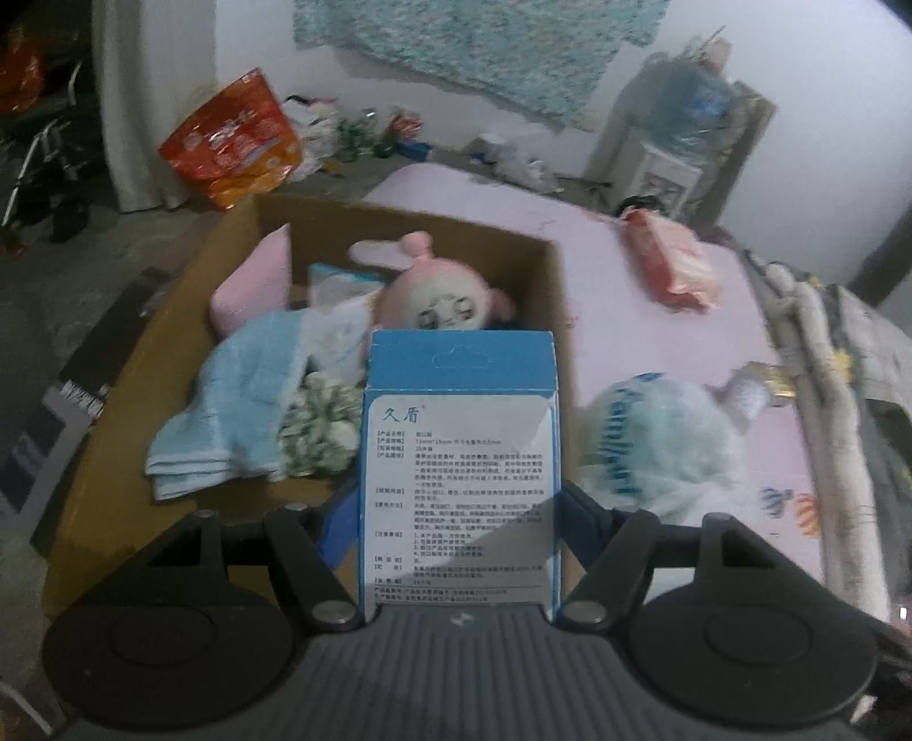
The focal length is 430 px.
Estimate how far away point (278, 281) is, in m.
0.340
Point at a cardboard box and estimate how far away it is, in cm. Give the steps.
Pixel: (460, 428)
Edge pixels: (361, 474), (560, 473)
Size in the image = sqrt((560 - 361)^2 + (474 - 473)^2) = 199 px
Actual size: about 5.9 cm
Distance from the camera = focal length * actual size / size in the image = 430 * 5.9 / 199 = 12.7 cm
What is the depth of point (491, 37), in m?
1.141
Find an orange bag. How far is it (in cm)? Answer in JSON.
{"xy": [235, 147], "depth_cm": 101.2}
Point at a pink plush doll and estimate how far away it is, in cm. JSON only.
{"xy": [438, 294], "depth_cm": 33.9}
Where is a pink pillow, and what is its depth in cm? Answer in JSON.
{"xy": [257, 289], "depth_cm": 31.4}
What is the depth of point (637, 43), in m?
1.063
